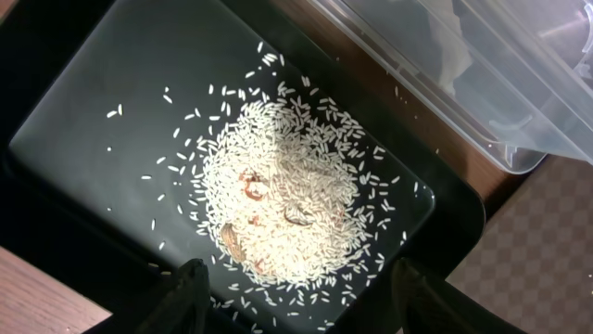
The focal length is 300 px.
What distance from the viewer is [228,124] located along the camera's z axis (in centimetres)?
19.5

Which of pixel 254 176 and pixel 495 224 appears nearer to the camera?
pixel 254 176

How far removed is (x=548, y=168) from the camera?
22.3 centimetres

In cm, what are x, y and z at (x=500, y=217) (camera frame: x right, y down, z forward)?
(15.3, 3.8, 22.6)

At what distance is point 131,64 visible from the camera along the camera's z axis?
183mm

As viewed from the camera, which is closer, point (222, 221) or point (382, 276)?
point (222, 221)

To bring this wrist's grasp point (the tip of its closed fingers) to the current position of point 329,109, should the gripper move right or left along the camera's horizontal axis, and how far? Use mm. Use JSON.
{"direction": "right", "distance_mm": 21}

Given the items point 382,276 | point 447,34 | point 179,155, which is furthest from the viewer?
point 382,276

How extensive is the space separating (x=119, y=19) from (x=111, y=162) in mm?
88

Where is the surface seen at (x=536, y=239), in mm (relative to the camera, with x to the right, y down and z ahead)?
(185, 57, 232)

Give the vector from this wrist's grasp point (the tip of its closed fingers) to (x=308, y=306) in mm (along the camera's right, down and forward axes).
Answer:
(8, 70, 127)

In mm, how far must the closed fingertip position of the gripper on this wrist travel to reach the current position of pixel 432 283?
40

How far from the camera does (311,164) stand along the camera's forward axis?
0.20 m

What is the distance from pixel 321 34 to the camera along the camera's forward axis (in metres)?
0.19

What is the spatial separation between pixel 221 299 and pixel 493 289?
0.691 feet

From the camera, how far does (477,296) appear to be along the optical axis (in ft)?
0.77

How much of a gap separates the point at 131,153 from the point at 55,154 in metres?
0.05

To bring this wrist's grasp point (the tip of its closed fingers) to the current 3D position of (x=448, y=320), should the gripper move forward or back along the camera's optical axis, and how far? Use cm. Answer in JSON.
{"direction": "back", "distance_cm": 3.1}

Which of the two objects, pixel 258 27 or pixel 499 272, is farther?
pixel 499 272

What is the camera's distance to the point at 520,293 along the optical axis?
0.24m

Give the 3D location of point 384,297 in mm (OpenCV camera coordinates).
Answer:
(62, 95, 220)

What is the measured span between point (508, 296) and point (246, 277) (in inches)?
8.21

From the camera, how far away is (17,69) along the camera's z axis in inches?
6.36

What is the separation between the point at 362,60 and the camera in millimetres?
199

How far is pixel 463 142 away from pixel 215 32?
185mm

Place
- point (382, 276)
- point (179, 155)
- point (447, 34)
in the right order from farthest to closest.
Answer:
point (382, 276)
point (179, 155)
point (447, 34)

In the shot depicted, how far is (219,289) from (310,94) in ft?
0.49
